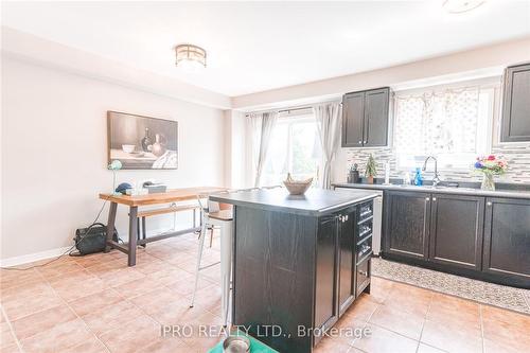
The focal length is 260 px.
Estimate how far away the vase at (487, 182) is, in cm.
292.2
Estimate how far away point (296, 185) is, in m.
2.078
